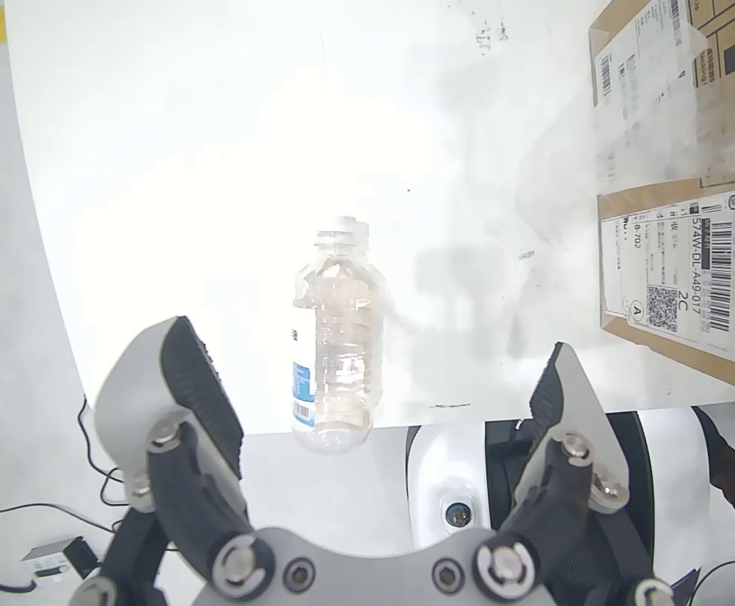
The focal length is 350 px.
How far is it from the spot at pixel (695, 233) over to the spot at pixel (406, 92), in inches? 8.6
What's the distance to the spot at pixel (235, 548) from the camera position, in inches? 2.3
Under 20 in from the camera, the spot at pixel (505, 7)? yes
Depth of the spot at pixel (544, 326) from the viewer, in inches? 11.6
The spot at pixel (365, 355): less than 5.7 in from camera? no
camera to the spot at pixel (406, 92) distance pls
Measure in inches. 11.1
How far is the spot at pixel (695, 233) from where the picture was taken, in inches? 7.1
